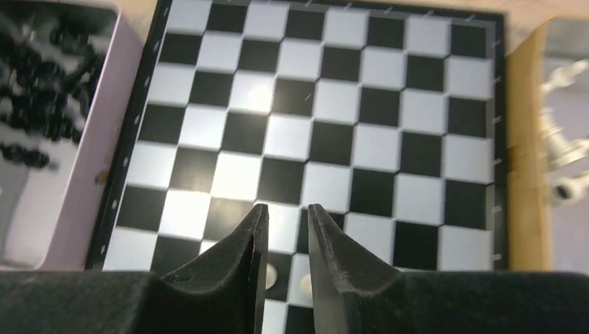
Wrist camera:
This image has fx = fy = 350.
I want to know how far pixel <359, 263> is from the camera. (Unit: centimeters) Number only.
8.2
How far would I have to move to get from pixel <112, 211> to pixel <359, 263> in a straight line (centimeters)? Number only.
21.6
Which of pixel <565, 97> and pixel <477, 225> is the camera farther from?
pixel <565, 97>
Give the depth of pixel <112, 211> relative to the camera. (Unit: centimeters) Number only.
24.4
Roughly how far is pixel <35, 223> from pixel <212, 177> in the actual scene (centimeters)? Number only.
14.1
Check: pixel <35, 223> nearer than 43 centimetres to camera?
yes
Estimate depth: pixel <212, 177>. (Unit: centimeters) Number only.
24.8
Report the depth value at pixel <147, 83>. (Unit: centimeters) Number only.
27.0
